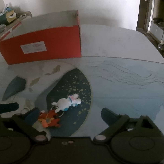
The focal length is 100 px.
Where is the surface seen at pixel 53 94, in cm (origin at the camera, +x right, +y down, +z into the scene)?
(-6.4, 2.7, 22.1)

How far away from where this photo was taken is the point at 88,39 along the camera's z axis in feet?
1.21

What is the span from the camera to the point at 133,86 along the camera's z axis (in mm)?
226

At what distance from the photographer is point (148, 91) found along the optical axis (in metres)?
0.22

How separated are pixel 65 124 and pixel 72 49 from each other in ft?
0.64

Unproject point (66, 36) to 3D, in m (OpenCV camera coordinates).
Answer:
(-0.037, -0.115, 0.233)

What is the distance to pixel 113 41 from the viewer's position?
35.9cm

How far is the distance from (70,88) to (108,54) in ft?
0.55

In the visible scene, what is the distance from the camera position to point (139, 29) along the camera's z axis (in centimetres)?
218.9

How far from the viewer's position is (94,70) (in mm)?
262

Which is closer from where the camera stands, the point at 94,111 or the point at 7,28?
the point at 94,111

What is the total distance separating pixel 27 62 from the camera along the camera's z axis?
301 millimetres

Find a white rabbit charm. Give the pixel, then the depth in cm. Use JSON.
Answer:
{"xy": [65, 103], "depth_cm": 18.6}

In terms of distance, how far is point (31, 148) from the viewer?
45 millimetres

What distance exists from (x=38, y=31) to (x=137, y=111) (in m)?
0.29

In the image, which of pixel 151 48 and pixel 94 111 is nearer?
pixel 94 111

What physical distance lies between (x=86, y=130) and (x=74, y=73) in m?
0.15

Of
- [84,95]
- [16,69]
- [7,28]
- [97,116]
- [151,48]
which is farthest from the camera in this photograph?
[7,28]

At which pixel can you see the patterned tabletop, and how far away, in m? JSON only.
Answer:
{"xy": [121, 49], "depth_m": 0.323}
